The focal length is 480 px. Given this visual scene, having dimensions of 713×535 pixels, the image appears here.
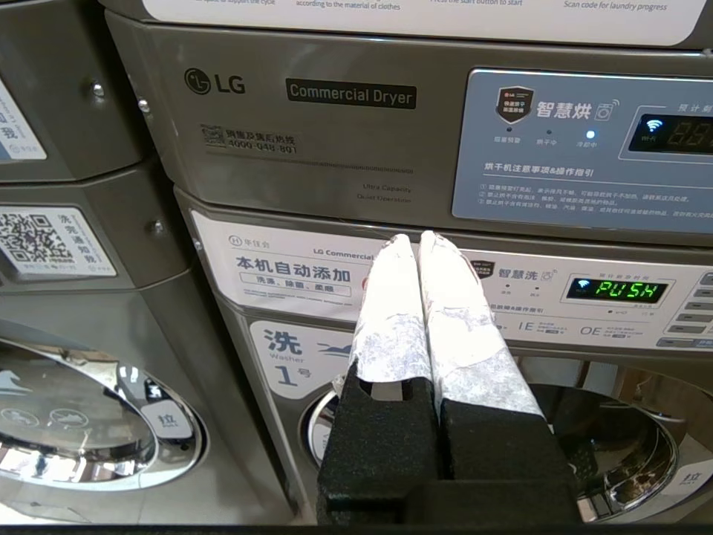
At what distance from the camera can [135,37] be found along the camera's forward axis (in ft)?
0.936

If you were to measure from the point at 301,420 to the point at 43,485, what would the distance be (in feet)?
2.113

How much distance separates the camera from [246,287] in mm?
434

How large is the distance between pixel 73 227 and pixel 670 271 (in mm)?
485

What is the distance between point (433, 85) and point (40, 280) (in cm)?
43.3

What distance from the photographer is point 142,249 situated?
46.5cm

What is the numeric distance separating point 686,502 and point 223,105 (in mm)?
795

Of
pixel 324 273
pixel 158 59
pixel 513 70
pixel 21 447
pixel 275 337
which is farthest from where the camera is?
pixel 21 447

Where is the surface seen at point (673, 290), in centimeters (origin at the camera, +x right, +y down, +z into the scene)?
(23.9, 1.8, 35.5)

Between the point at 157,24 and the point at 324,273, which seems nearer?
the point at 157,24

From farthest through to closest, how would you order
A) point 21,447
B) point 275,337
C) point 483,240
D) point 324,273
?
point 21,447 > point 275,337 > point 324,273 > point 483,240

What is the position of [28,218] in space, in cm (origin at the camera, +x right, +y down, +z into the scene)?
(-28.3, -4.2, 42.8)

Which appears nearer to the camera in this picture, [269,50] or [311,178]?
[269,50]

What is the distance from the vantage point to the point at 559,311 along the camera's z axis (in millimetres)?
387

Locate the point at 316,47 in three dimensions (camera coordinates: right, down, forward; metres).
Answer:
(-0.021, -0.118, 0.261)

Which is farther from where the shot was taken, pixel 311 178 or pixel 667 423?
pixel 667 423

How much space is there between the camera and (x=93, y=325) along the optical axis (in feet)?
1.768

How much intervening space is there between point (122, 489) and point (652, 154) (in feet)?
3.177

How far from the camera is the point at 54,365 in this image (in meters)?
0.628

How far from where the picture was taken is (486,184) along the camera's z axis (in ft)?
1.001

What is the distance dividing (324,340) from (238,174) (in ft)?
0.638

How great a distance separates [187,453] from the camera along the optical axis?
777mm

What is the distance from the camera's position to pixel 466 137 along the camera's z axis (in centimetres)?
28.3
